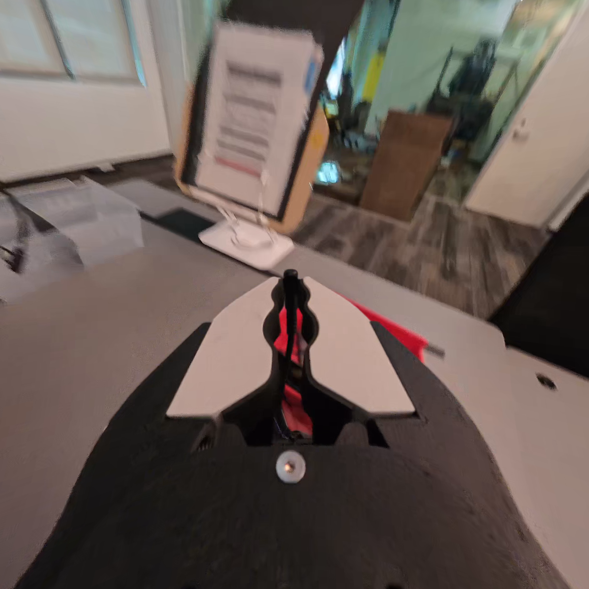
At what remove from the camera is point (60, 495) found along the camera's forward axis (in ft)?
0.90

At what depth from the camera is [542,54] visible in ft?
11.46

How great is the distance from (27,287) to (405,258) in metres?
2.27

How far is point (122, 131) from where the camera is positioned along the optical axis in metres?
2.73

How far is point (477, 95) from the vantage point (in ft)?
15.49

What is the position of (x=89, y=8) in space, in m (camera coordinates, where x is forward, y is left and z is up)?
(2.197, 1.820, 2.540)

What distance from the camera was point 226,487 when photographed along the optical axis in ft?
0.15

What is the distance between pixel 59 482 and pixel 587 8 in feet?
14.34

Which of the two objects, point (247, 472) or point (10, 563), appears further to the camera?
point (10, 563)

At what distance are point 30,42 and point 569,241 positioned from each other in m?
3.63

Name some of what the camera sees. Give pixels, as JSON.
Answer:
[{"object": "red bin", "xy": [398, 333]}, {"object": "black usb-c cable", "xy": [290, 306]}, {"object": "clear bin", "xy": [79, 210]}]

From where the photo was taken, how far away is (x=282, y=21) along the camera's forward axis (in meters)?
0.43

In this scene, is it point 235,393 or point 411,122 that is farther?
point 411,122

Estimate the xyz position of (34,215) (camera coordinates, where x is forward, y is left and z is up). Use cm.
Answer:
(53.1, 55.8, 16.9)

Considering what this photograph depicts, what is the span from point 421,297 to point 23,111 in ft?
10.91

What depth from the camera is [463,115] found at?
16.402 ft

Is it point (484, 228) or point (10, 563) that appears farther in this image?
point (484, 228)

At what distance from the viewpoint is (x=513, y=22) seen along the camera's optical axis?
401.0cm
